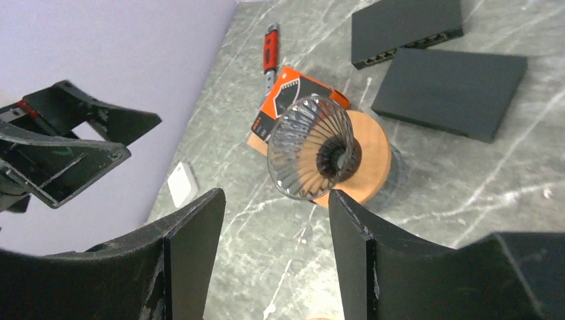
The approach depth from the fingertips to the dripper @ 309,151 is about 15.0cm.
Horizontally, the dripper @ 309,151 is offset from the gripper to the right.
